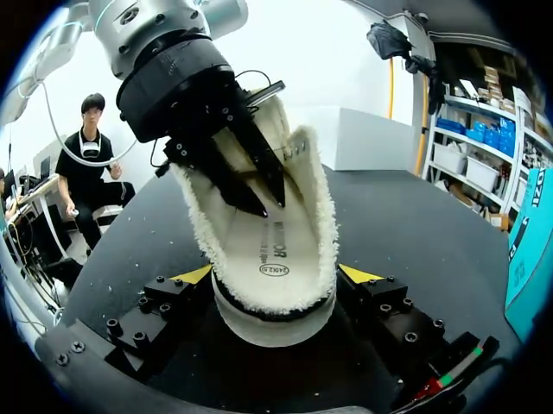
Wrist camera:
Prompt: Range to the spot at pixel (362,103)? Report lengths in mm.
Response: 1359 mm

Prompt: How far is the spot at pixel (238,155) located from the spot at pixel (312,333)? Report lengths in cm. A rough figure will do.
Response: 15 cm

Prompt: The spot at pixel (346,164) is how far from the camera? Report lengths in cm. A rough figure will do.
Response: 39 cm

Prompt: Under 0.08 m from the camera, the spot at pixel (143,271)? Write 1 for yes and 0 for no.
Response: 0

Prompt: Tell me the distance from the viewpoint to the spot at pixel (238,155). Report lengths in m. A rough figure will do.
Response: 0.16 m

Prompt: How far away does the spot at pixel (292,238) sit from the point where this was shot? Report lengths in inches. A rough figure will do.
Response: 5 in

